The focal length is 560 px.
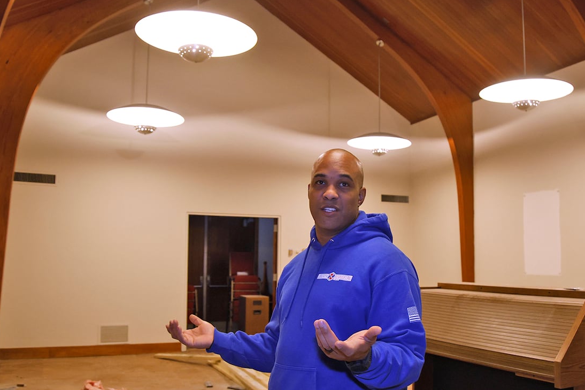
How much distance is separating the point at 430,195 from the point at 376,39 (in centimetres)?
328

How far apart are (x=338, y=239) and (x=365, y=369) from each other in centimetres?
50

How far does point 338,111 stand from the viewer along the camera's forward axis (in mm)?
10314

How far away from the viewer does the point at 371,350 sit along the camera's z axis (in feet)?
4.59

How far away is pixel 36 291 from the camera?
8440 mm

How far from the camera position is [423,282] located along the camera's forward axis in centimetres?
1043

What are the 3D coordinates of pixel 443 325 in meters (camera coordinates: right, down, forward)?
(1.00, 0.87, 3.62)

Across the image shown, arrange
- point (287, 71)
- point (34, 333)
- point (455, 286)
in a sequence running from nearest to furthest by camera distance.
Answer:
point (455, 286) < point (34, 333) < point (287, 71)

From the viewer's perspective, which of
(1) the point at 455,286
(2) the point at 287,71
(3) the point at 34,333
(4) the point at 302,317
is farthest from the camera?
(2) the point at 287,71

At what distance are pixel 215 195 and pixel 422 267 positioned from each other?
406 centimetres

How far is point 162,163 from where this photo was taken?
928cm

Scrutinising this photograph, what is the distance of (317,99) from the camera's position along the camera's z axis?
10.2 metres

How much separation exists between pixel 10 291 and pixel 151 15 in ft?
18.1

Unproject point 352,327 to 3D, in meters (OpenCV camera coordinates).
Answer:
(0.18, 0.39, 1.63)

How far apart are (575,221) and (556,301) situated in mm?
4778

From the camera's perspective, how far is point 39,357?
8.35 meters

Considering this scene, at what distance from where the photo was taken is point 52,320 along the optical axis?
847cm

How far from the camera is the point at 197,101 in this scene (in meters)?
9.43

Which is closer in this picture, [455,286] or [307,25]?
[455,286]

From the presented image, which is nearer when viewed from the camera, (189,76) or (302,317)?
(302,317)

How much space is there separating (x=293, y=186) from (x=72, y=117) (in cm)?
376

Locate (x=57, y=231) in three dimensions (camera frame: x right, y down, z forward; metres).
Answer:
(-3.55, 0.57, 8.61)

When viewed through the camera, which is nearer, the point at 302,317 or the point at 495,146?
the point at 302,317
